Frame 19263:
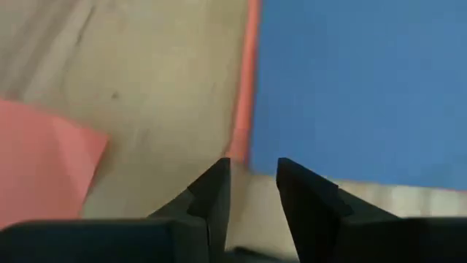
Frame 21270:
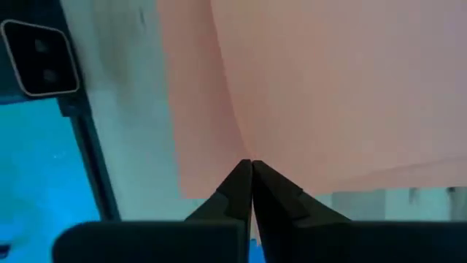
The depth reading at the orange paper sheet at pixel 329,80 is 6.9 inches.
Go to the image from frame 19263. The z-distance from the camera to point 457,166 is 8.2 inches.
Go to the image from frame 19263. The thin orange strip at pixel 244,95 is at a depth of 5.2 inches.
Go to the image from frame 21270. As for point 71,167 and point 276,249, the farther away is point 71,167.
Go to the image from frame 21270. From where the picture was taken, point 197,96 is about 7.2 inches away.
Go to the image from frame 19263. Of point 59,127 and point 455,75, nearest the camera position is point 59,127.
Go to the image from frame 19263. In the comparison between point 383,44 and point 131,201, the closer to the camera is point 131,201.
